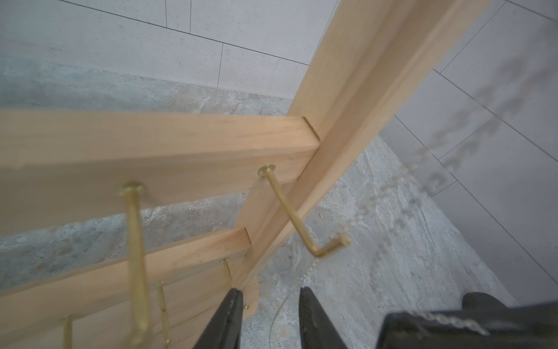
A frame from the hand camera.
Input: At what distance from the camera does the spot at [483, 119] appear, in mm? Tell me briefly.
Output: From where the picture was taken, the spot at [483, 119] is about 403 mm away.
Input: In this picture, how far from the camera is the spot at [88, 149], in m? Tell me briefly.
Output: The range from the camera to the spot at [88, 149] is 0.044 m.
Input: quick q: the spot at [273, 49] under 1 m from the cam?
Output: Yes
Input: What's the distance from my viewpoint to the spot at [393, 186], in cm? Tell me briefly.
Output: The spot at [393, 186] sits 40.8 cm from the camera.
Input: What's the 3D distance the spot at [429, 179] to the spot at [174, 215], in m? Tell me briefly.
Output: Going straight from the spot at [429, 179] to the spot at [174, 215] covers 0.575 m.
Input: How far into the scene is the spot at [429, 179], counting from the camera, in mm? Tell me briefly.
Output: The distance from the camera to the spot at [429, 179] is 489 mm.
